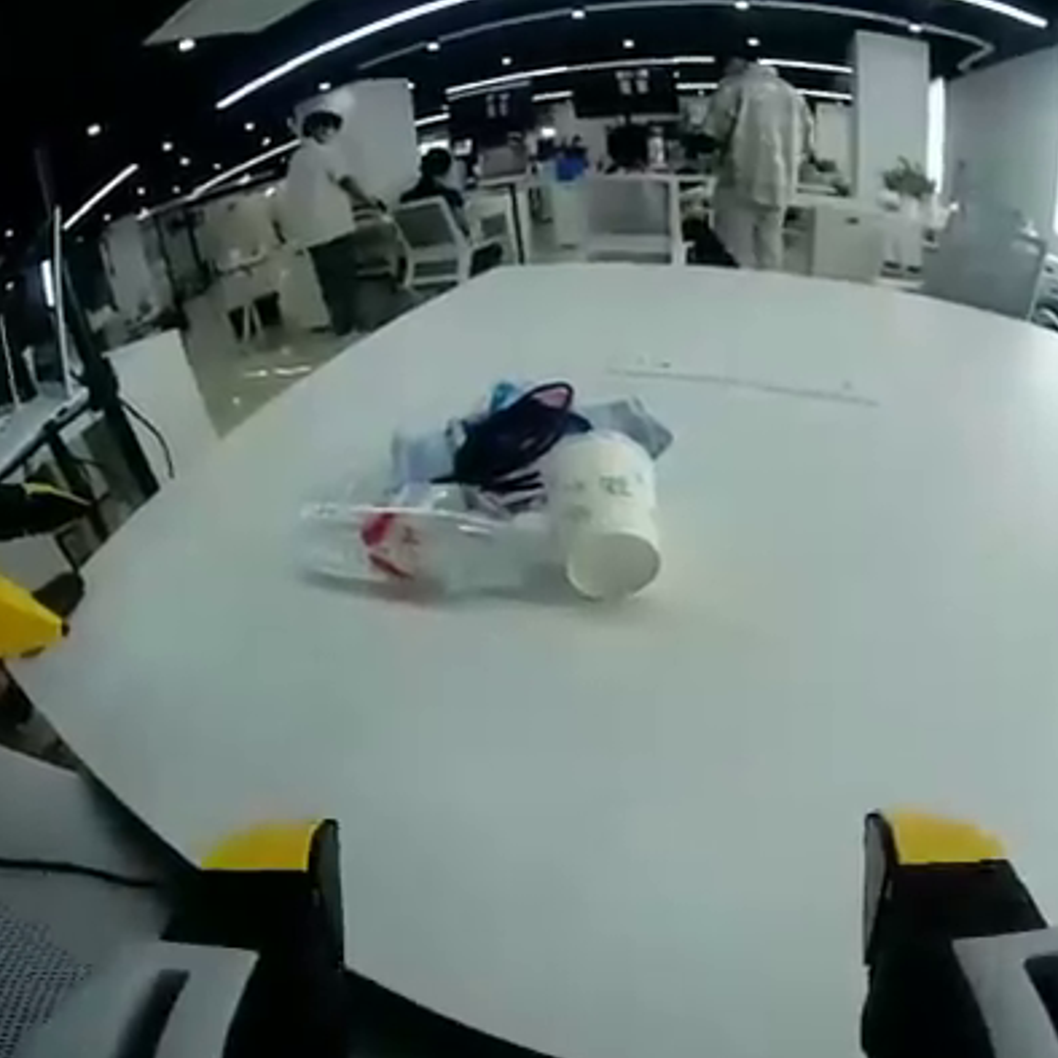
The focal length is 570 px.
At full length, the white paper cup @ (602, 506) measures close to 0.102 meters.
